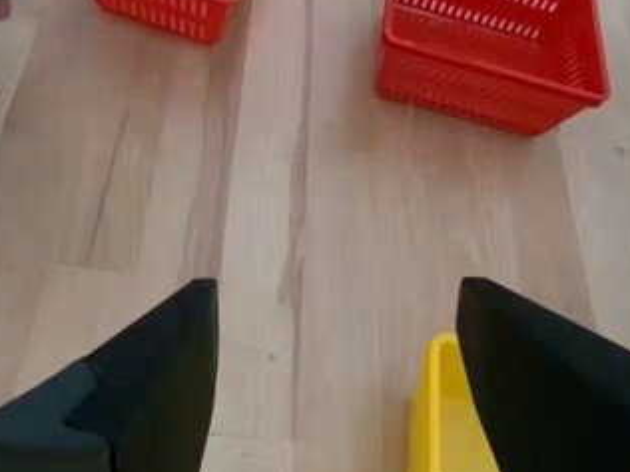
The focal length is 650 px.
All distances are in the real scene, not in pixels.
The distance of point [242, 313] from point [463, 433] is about 131 millimetres.
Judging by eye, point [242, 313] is 353 millimetres from the camera.
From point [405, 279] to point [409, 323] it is 27 millimetres.
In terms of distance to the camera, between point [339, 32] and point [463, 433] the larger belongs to point [339, 32].
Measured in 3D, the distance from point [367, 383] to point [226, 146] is 166 millimetres.
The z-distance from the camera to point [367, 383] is 353 millimetres.
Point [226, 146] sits 401 millimetres from the camera.
